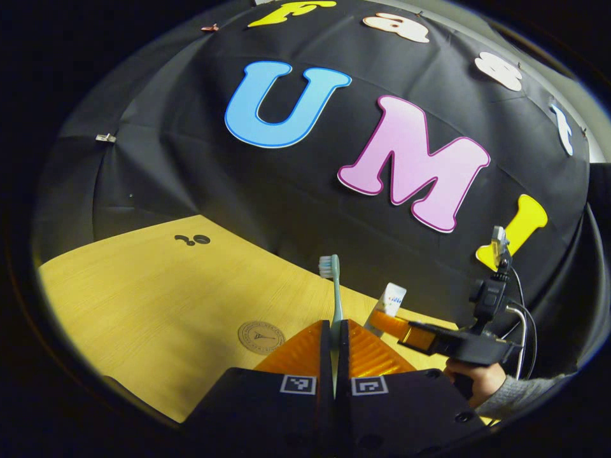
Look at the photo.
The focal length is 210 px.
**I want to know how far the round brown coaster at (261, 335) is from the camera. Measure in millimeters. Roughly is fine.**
343

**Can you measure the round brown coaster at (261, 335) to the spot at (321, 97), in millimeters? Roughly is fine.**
622

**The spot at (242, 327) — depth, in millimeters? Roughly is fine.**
347

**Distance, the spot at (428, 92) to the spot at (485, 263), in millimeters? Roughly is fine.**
602

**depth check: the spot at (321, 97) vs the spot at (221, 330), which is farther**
spot at (321, 97)

